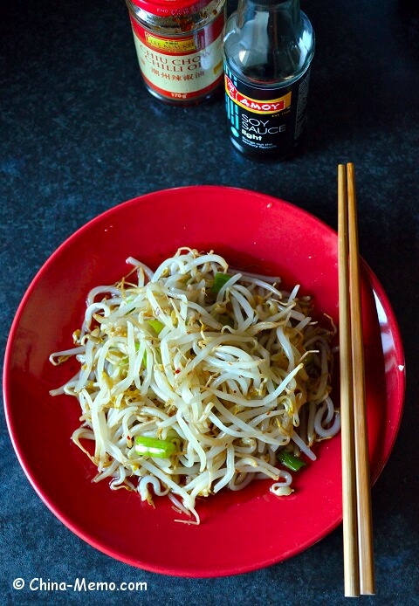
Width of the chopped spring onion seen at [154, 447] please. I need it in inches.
0.4
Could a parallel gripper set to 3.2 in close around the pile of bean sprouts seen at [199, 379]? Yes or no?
No
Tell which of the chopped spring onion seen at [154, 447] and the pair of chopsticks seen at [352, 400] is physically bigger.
pair of chopsticks
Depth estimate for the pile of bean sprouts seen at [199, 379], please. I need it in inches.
21.3
